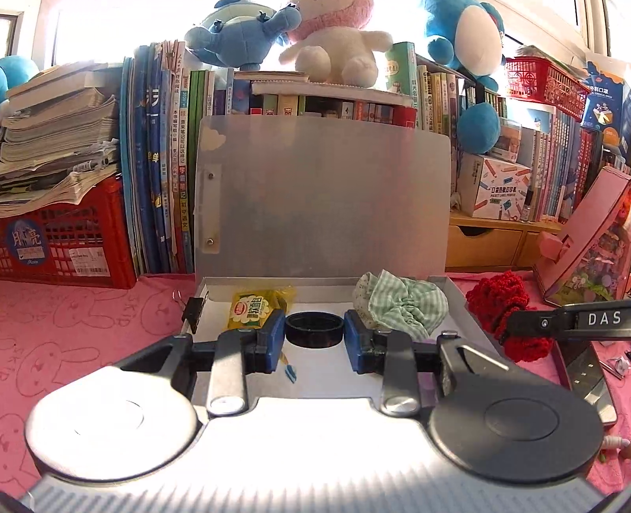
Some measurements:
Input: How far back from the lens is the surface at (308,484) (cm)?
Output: around 4.0 cm
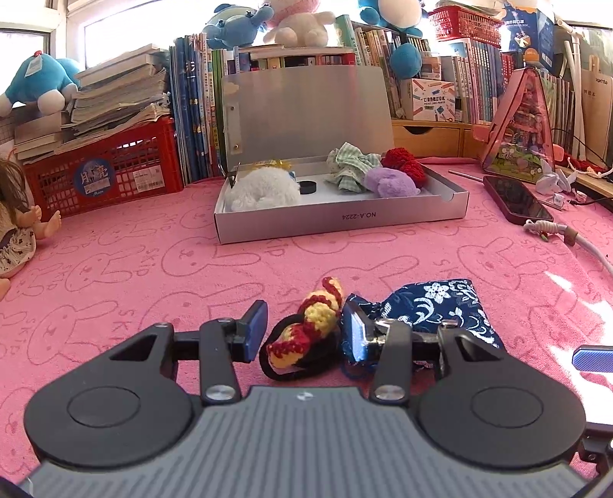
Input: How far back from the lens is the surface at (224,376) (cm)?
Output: around 6.7 cm
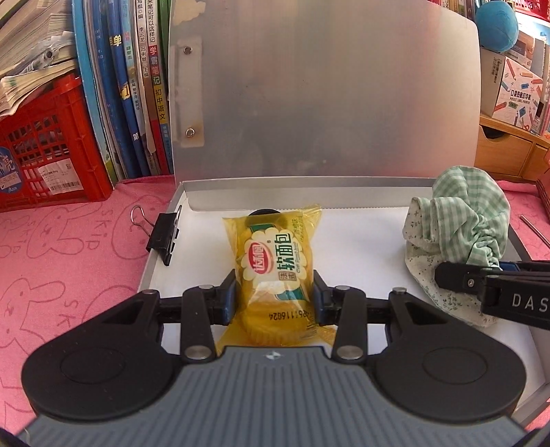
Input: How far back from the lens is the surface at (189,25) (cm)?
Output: around 16.8 cm
